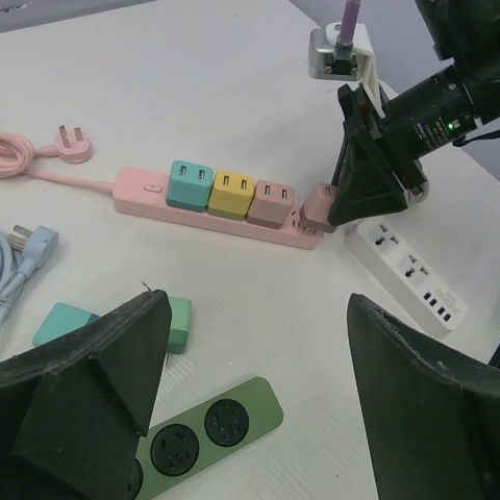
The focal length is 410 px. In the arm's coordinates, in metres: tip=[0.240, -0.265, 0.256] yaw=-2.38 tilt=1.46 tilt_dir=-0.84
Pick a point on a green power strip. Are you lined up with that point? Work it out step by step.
Green power strip: at (178, 448)
Spot straight below the gripper: (186, 412)
Offset right in the image ≈ -0.003 m
Offset up in the image ≈ -0.026 m
Image right, in the arm's axes = (cos(yaw), sin(yaw)) = (cos(-2.38), sin(-2.38)) = (-0.724, -0.690)
Image up, in the arm's axes = (-sin(yaw), cos(yaw)) = (0.690, -0.724)
Move = offset right × image right + offset up × image up = -0.003 × (-0.724, -0.690) + (-0.026) × (0.690, -0.724) = (-0.016, 0.021) m
Goal = tip + move = (0.240, -0.265) + (-0.016, 0.021) = (0.224, -0.244) m
Distance to move = √((-0.016)² + 0.021²) = 0.026 m
Lined up (within 0.02 m)? 0.026 ≥ 0.02, so no
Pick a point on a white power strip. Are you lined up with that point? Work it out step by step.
White power strip: at (382, 250)
Spot straight below the gripper: (186, 412)
Offset right in the image ≈ 0.201 m
Offset up in the image ≈ 0.190 m
Image right, in the arm's axes = (cos(yaw), sin(yaw)) = (cos(-2.38), sin(-2.38)) = (-0.724, -0.690)
Image up, in the arm's axes = (-sin(yaw), cos(yaw)) = (0.690, -0.724)
Move = offset right × image right + offset up × image up = 0.201 × (-0.724, -0.690) + 0.190 × (0.690, -0.724) = (-0.014, -0.276) m
Goal = tip + move = (0.240, -0.265) + (-0.014, -0.276) = (0.226, -0.541) m
Distance to move = √((-0.014)² + (-0.276)²) = 0.276 m
Lined up (within 0.02 m)? 0.276 ≥ 0.02, so no
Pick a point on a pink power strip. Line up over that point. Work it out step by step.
Pink power strip: at (139, 192)
Spot straight below the gripper: (186, 412)
Offset right in the image ≈ -0.074 m
Offset up in the image ≈ 0.208 m
Image right, in the arm's axes = (cos(yaw), sin(yaw)) = (cos(-2.38), sin(-2.38)) = (-0.724, -0.690)
Image up, in the arm's axes = (-sin(yaw), cos(yaw)) = (0.690, -0.724)
Move = offset right × image right + offset up × image up = -0.074 × (-0.724, -0.690) + 0.208 × (0.690, -0.724) = (0.197, -0.100) m
Goal = tip + move = (0.240, -0.265) + (0.197, -0.100) = (0.437, -0.365) m
Distance to move = √(0.197² + (-0.100)²) = 0.221 m
Lined up before the move (within 0.02 m)? 0.221 ≥ 0.02, so no
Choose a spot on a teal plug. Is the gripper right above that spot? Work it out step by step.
Teal plug: at (190, 179)
Spot straight below the gripper: (186, 412)
Offset right in the image ≈ -0.027 m
Offset up in the image ≈ 0.198 m
Image right, in the arm's axes = (cos(yaw), sin(yaw)) = (cos(-2.38), sin(-2.38)) = (-0.724, -0.690)
Image up, in the arm's axes = (-sin(yaw), cos(yaw)) = (0.690, -0.724)
Move = offset right × image right + offset up × image up = -0.027 × (-0.724, -0.690) + 0.198 × (0.690, -0.724) = (0.156, -0.125) m
Goal = tip + move = (0.240, -0.265) + (0.156, -0.125) = (0.396, -0.390) m
Distance to move = √(0.156² + (-0.125)²) = 0.200 m
Lined up (within 0.02 m)? 0.200 ≥ 0.02, so no
